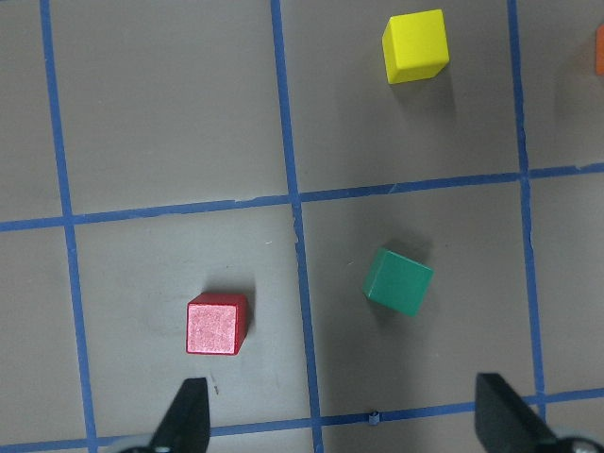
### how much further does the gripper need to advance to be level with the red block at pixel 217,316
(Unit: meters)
Roughly 0.245 m ahead of the tips.

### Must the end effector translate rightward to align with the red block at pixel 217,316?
No.

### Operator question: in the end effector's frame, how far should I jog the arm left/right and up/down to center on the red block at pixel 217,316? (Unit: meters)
It's 0.096 m left and 0.054 m down in the gripper's frame.

